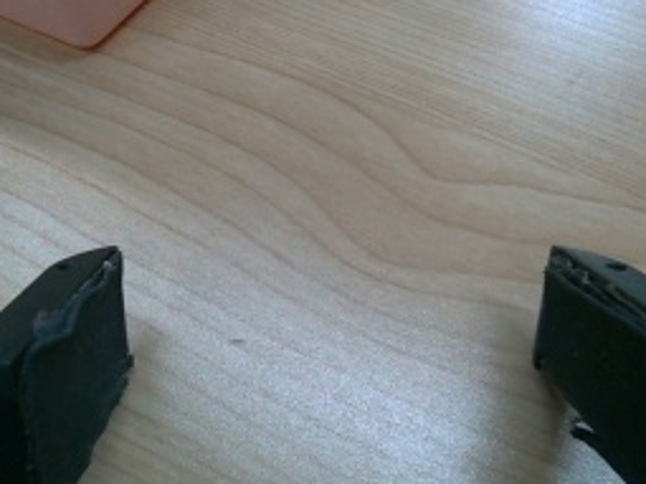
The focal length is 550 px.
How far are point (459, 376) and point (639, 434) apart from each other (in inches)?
1.43

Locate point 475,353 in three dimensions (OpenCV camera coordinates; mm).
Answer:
(29, 21, 107)

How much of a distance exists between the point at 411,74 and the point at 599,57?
50mm

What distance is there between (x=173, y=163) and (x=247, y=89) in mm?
28

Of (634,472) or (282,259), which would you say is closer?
(634,472)

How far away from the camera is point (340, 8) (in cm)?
15.3

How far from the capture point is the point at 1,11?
140mm

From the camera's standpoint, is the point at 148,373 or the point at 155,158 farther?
the point at 155,158

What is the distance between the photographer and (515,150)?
132 millimetres

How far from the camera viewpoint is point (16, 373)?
5.8 cm

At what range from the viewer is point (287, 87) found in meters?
0.138

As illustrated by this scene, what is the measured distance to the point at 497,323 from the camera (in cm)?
11.0

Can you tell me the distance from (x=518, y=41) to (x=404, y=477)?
0.114m

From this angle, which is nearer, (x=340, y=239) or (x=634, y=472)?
(x=634, y=472)

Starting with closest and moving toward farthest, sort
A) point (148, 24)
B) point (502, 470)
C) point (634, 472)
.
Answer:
1. point (634, 472)
2. point (502, 470)
3. point (148, 24)

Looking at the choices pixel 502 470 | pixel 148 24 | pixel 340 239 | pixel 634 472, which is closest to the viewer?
pixel 634 472

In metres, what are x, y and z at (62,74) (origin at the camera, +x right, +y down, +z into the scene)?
(-0.067, -0.043, 0.136)

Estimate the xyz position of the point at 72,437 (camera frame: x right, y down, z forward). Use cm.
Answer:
(-3.2, 2.5, 6.8)

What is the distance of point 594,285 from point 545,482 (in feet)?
0.128

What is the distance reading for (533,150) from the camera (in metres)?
0.132

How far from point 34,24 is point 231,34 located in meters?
0.051

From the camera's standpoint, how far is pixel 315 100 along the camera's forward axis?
0.446ft

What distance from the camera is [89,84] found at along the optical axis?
13.5 centimetres
